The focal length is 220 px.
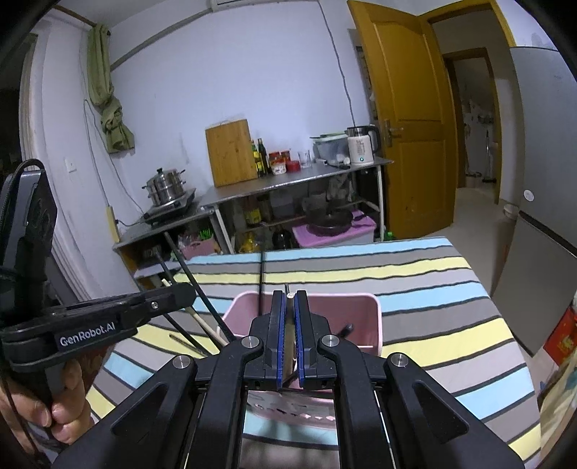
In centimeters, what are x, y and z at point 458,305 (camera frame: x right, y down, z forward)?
(28.3, 10.4, 27.5)

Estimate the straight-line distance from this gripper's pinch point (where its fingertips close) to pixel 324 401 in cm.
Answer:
9.3

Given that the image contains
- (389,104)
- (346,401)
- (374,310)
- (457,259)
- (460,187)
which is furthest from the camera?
(460,187)

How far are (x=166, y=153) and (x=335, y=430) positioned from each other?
5.742 feet

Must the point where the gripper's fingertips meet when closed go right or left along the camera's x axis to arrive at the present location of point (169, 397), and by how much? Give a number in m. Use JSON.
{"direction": "left", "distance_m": 0.037}

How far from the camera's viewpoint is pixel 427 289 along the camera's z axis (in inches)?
13.01

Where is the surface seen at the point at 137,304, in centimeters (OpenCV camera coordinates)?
(-8.7, 3.6, 10.5)

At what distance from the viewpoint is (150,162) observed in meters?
1.361

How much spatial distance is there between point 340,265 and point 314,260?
0.069 m

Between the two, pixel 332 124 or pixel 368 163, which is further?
pixel 332 124

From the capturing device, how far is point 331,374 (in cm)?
6.4

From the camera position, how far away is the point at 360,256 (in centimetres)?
49.5

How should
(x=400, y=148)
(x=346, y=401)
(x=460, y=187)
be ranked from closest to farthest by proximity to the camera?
1. (x=346, y=401)
2. (x=400, y=148)
3. (x=460, y=187)

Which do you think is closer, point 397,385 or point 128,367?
point 397,385

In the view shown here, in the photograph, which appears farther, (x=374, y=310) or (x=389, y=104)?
(x=389, y=104)

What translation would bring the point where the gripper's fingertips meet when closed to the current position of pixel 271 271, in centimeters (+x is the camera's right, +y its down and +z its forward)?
(-3.8, 3.2, 38.3)

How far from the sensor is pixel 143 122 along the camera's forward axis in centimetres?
122.5

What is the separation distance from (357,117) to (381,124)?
1.160 ft

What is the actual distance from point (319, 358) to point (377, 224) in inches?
60.82

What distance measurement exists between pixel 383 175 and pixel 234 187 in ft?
3.359

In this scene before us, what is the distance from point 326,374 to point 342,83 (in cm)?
185.7

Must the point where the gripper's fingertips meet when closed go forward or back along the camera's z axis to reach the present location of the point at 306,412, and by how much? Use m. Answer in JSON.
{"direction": "forward", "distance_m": 0.045}

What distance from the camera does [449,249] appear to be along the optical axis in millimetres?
426

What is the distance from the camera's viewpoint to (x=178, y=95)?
3.969 ft

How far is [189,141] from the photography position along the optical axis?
1381 millimetres

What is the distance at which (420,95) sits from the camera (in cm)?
113.6

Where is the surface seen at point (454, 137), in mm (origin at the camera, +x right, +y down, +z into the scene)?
(1426, -890, 1319)
